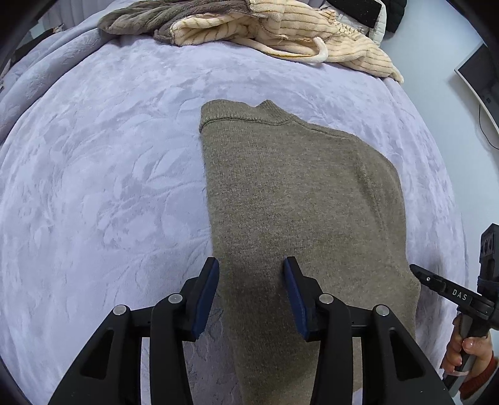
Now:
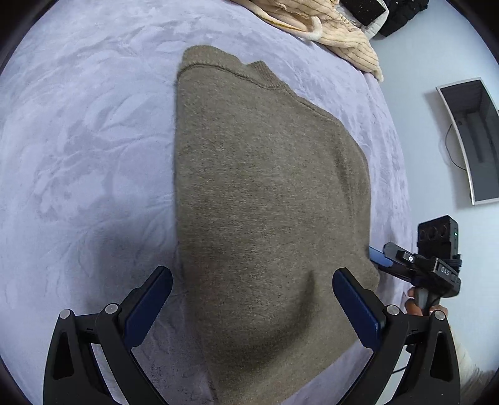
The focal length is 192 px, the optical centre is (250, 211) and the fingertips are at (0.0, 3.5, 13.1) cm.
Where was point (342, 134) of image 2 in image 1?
[360, 149]
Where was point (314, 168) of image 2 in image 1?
[330, 189]
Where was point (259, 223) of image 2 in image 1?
[271, 245]
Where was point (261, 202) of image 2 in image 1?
[273, 228]
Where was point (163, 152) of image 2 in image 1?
[201, 195]
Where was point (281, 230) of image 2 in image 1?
[294, 250]
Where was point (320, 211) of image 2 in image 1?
[339, 229]
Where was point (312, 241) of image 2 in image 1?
[332, 258]
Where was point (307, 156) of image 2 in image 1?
[322, 179]
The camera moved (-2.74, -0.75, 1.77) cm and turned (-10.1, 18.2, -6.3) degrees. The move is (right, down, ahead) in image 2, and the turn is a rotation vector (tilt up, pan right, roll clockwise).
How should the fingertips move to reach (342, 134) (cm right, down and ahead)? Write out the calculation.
In image 1: (360, 149)
Lens distortion: too large to triangulate
Estimated depth ≈ 17.5 cm
Right of the camera ≈ 9.7 cm
Down from the camera ≈ -8.1 cm
From the fingertips = (right, down, depth) − fingertips = (9.7, -8.1, 17.5) − (0.0, 3.5, 13.1) = (9.7, -11.6, 4.4) cm
Between the fingers? no
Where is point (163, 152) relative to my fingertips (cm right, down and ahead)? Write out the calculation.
In image 1: (201, 195)
Lens distortion: too large to triangulate
Estimated depth ≈ 11.4 cm
Right of the camera ≈ -5.8 cm
Down from the camera ≈ -3.9 cm
From the fingertips = (right, down, depth) − fingertips = (-5.8, -3.9, 11.4) − (0.0, 3.5, 13.1) = (-5.8, -7.4, -1.7) cm
Between the fingers? no
